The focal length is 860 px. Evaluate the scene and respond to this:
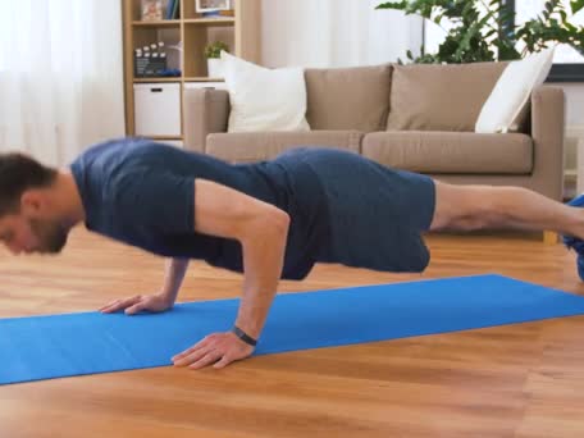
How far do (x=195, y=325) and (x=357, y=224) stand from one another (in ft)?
1.52

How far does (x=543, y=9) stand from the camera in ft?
17.0

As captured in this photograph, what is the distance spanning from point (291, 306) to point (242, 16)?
10.9 feet

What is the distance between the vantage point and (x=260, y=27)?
5540 mm

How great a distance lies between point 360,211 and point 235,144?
2.08 m

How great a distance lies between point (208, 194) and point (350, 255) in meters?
0.45

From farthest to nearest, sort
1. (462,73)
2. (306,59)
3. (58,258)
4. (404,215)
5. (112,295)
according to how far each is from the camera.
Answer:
(306,59), (462,73), (58,258), (112,295), (404,215)

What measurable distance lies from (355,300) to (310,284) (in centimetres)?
27

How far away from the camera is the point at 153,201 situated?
4.87ft

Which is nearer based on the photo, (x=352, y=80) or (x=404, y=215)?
(x=404, y=215)

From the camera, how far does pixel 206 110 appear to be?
405 centimetres

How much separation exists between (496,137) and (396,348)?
1.84 metres

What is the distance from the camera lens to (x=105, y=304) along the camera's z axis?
90.5 inches

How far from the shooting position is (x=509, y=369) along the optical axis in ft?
5.56

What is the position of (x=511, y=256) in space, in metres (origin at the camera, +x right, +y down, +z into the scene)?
(0.79, 0.14, 3.08)

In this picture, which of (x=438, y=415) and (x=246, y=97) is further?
(x=246, y=97)

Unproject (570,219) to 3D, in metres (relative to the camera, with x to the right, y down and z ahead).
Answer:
(0.74, 0.00, 2.28)

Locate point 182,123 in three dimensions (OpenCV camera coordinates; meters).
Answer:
(-0.66, -0.57, 5.16)

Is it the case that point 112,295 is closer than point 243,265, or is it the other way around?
point 243,265

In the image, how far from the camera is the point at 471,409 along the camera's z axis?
146cm

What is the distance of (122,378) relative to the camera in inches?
65.1

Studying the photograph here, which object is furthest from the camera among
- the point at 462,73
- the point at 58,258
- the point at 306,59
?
the point at 306,59

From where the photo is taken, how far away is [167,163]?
1586 millimetres
